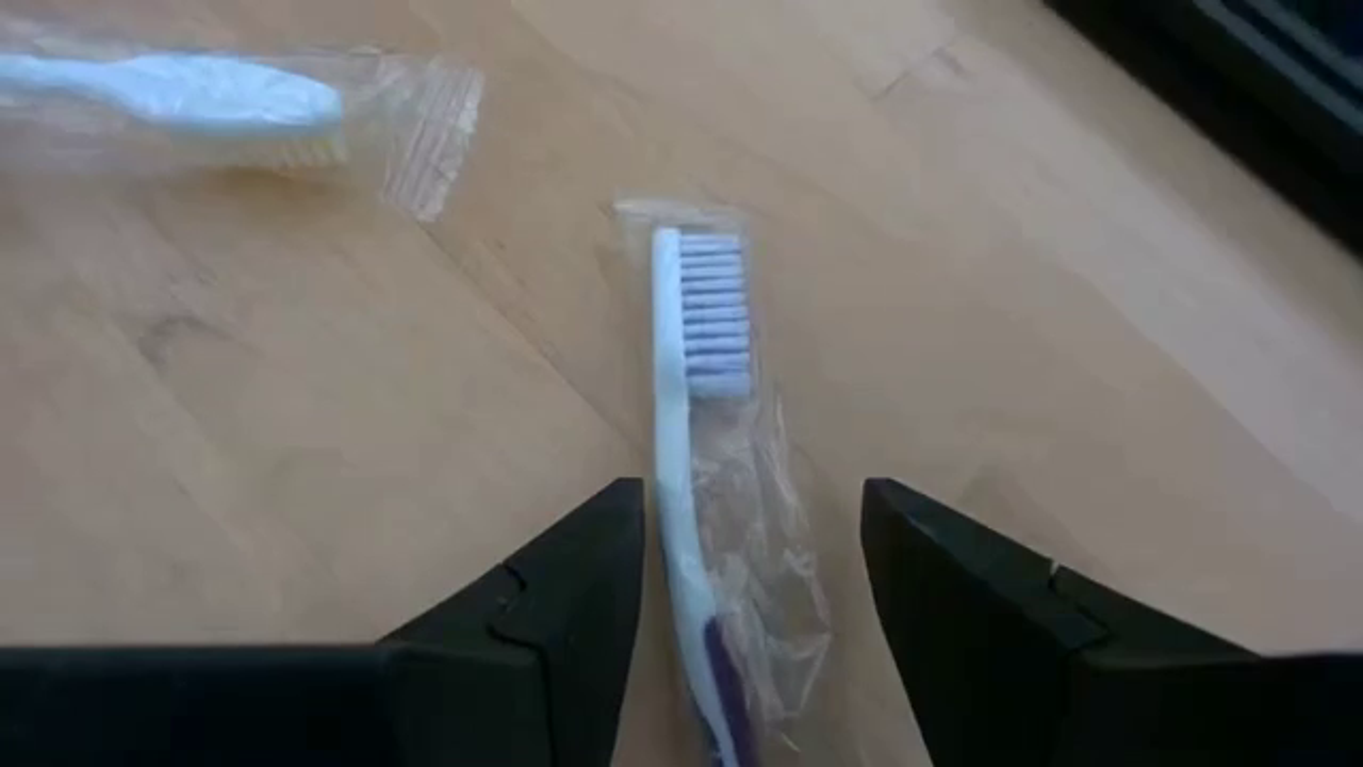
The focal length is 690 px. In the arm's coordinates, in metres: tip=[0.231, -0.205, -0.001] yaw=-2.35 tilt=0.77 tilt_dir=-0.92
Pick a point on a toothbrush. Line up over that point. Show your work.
Toothbrush: at (703, 348)
Going straight down, the gripper lands at: (742, 512)
Gap right in the image ≈ -0.008 m
Gap up in the image ≈ 0.026 m
Image right, in the arm's axes = (cos(yaw), sin(yaw)) = (cos(-2.35), sin(-2.35)) = (-0.703, -0.711)
Image up, in the arm's axes = (-sin(yaw), cos(yaw)) = (0.711, -0.703)
Move = gap right * image right + gap up * image up = -0.008 * (-0.703, -0.711) + 0.026 * (0.711, -0.703) = (0.024, -0.013) m
Goal = tip + move = (0.231, -0.205) + (0.024, -0.013) = (0.255, -0.218) m
Distance to move = sqrt(0.024^2 + (-0.013)^2) = 0.027 m
Already lined up (within 0.02 m)? 0.027 >= 0.02, so no
